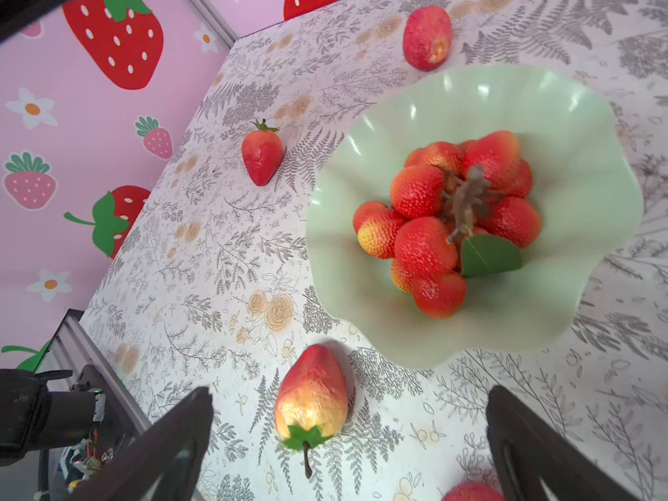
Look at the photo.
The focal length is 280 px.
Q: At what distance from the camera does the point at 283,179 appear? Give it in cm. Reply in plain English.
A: The point at 283,179 sits 41.3 centimeters from the camera.
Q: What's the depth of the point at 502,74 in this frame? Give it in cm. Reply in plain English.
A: Looking through the camera, the point at 502,74 is about 21.4 centimeters away.
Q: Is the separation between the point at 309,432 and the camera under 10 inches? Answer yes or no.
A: Yes.
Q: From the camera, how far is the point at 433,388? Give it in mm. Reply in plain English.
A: The distance between the lens and the point at 433,388 is 214 millimeters.
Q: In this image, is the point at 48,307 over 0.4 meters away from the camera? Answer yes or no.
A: Yes.
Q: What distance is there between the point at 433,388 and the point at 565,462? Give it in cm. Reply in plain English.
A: The distance of the point at 433,388 from the point at 565,462 is about 16.5 centimeters.
